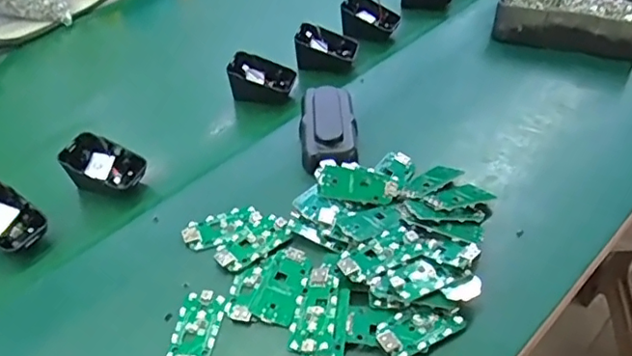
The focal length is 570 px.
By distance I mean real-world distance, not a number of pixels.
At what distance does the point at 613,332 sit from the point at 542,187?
857 millimetres

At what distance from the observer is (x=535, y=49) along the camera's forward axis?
655mm

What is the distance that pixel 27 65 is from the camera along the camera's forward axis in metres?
0.755

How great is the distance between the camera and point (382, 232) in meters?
0.439

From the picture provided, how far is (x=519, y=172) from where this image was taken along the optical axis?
504mm

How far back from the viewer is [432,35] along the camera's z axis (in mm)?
710

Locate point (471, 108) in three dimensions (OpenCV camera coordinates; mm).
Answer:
(159, -71, 584)

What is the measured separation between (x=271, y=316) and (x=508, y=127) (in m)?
0.306

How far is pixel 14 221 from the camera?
0.468 m

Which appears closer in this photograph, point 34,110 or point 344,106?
point 344,106

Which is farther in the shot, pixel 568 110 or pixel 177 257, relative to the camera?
pixel 568 110

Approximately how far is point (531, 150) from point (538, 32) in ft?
0.628

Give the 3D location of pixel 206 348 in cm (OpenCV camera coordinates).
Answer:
(-7.5, 11.8, 38.9)

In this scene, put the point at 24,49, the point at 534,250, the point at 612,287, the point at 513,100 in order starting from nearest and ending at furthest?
the point at 534,250, the point at 513,100, the point at 24,49, the point at 612,287

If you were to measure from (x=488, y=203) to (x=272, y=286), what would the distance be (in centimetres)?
19.3

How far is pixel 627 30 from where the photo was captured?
0.617 m

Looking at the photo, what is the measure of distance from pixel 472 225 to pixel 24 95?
2.017ft

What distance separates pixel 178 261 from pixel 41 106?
1.486ft

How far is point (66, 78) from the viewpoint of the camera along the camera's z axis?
782 millimetres

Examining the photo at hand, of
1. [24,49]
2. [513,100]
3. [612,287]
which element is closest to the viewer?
[513,100]

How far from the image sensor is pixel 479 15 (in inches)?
28.25

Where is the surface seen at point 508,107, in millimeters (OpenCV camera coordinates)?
(196, -71, 580)

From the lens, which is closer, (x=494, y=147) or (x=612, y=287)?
(x=494, y=147)
